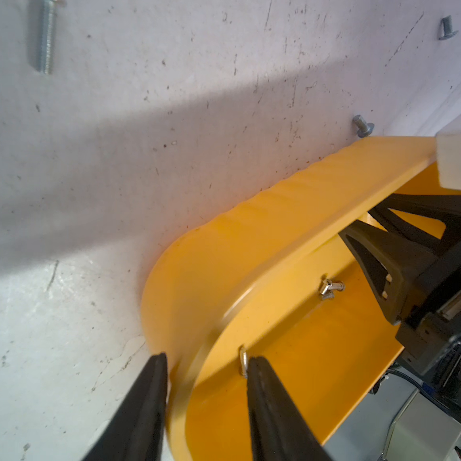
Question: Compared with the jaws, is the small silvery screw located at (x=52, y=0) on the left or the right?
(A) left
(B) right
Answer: (A) left

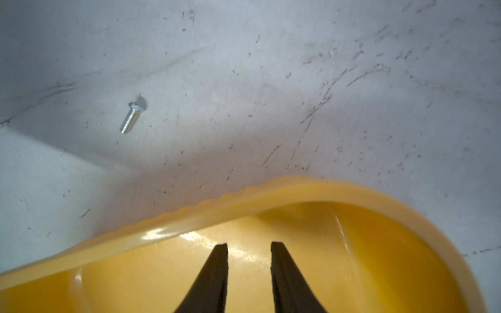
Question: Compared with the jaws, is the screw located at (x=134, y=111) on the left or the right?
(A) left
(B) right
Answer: (A) left

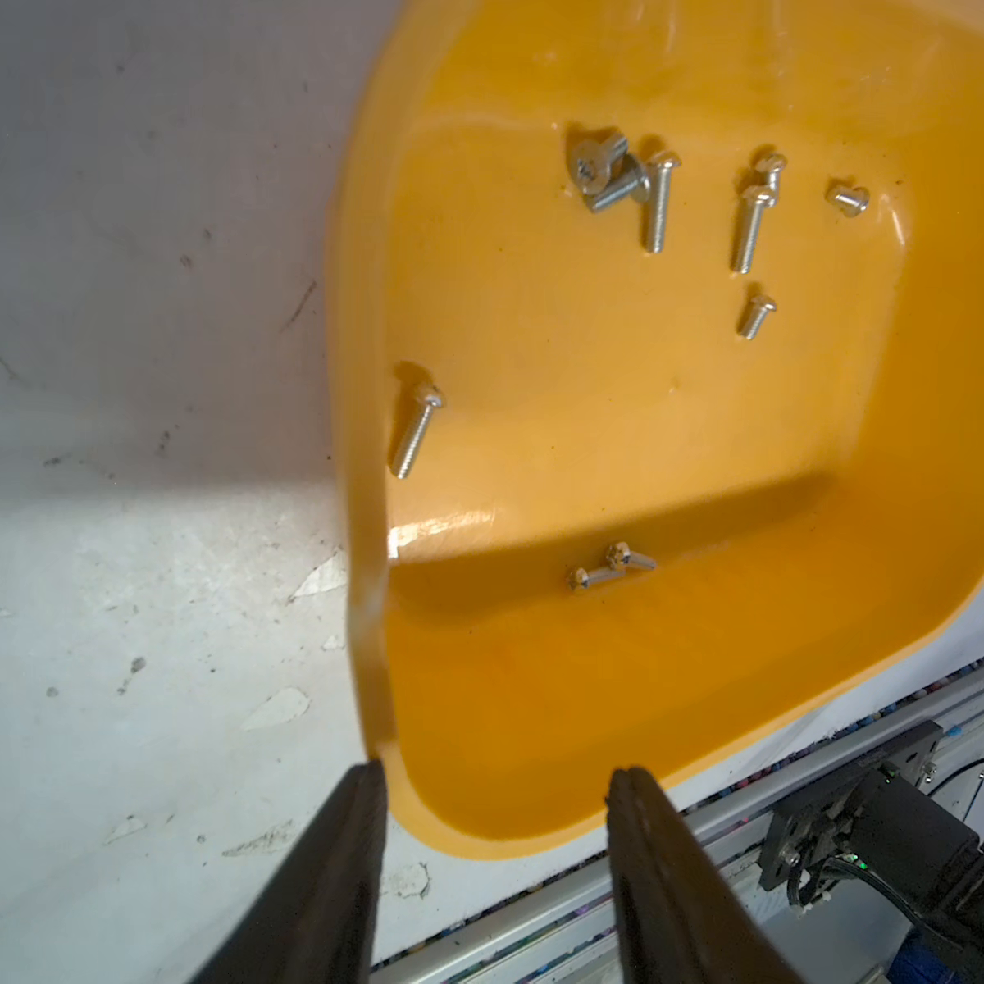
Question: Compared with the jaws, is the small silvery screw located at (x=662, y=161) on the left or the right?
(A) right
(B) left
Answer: (A) right

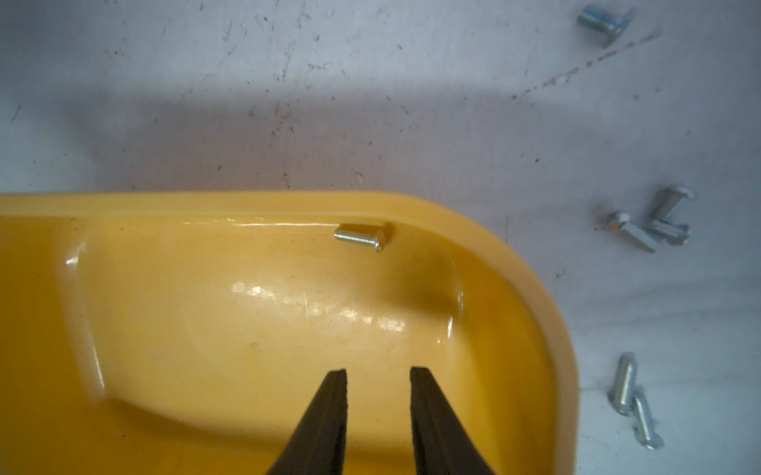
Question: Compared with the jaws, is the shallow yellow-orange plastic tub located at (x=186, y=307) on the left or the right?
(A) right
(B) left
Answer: (B) left

